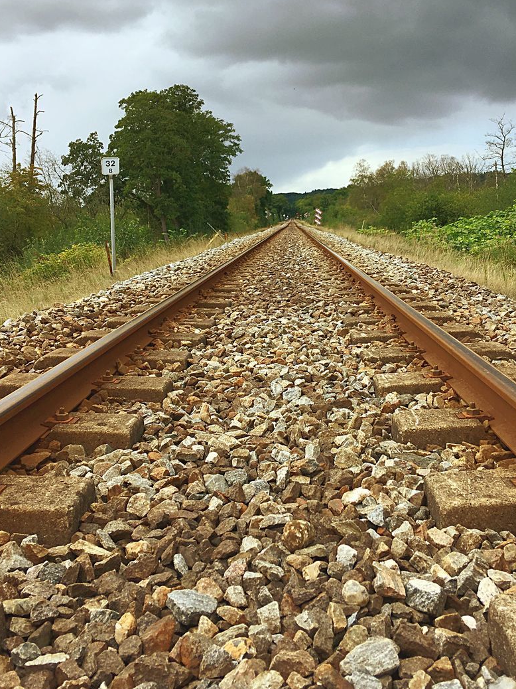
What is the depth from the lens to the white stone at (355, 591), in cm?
166.0
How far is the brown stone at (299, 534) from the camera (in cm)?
198.0
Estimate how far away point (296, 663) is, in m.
1.422
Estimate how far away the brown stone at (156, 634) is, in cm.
153.7
